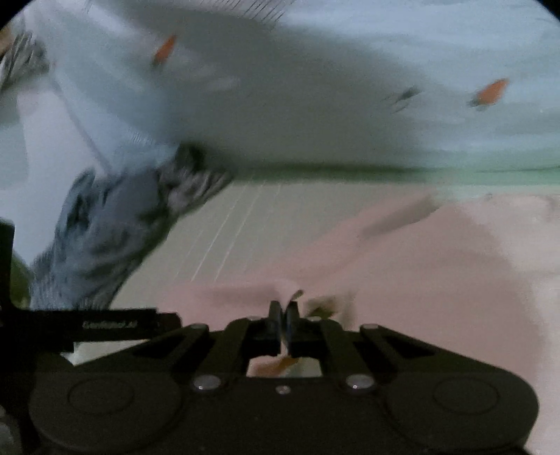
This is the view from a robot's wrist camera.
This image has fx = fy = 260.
- If you measured straight from the point located at (x=252, y=217) to pixel (x=491, y=344) with a ruler, what would you get, in centimetres? A rough figure will do. Say it as you would aloud.
- Thirty-seven centimetres
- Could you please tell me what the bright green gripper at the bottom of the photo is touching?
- The gripper at the bottom is actually black, not bright green, and its tips are at the pale pink fabric.
- Does the point located at (x=252, y=217) lie beyond 30 centimetres of the camera?
- Yes
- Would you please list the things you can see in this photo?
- I can see a black gripper, pale pink fabric, a crumpled grey-blue cloth, a light surface, and a pale sheet with small orange and dark marks behind.
- Distance of the pink garment located at (x=403, y=266) from the lens, in centimetres? A rough figure will do. Say it as you would aloud.
- Twenty-seven centimetres
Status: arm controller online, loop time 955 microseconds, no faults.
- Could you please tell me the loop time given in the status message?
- The loop time is given as 955 microseconds.
- Pixel (x=367, y=99) — depth, in centimetres? A rough figure will do. Say it as you would aloud.
- Thirty centimetres
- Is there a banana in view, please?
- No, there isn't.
